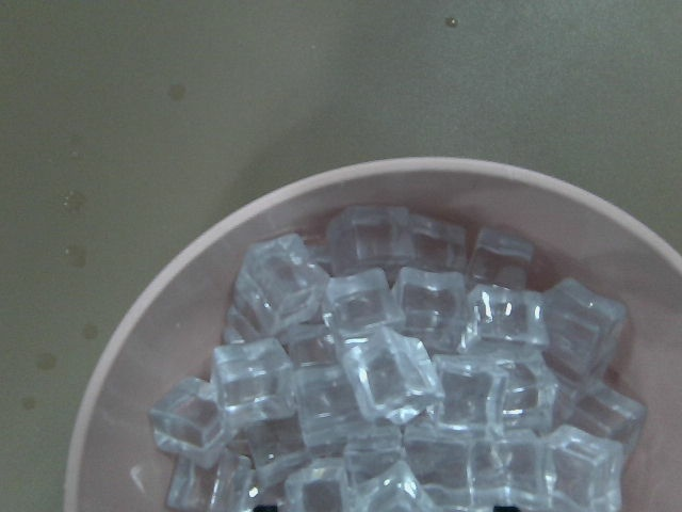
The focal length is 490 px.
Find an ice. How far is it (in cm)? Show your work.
Pixel: (389, 368)
Edges: (372, 334), (411, 418)
Span in pixels = sqrt((411 - 372)**2 + (418 - 334)**2) = 93 px
Real span ~ 3.1 cm
Distance = focal length * real span / span in pixels = 490 * 3.1 / 93 = 16.3 cm
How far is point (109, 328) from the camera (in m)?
0.231
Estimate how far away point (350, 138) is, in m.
0.227
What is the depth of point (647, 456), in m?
0.178
